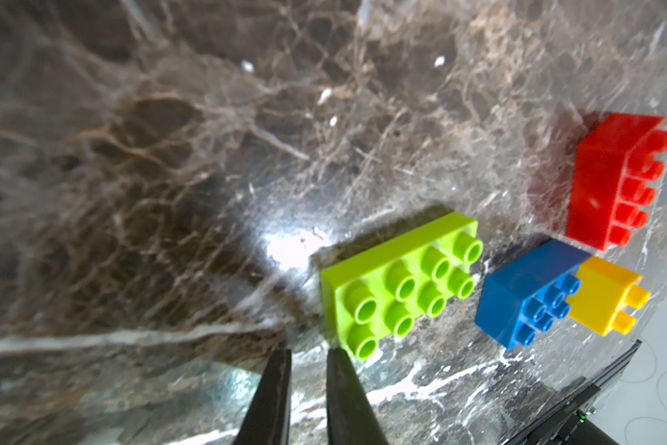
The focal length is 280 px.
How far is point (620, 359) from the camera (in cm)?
49.9
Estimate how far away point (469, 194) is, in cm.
11.5
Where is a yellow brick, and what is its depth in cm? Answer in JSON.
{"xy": [611, 291], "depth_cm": 13.9}
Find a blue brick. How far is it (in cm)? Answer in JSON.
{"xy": [525, 293], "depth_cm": 13.4}
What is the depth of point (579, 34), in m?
0.112
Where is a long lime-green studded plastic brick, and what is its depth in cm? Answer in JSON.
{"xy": [396, 282], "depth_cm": 9.0}
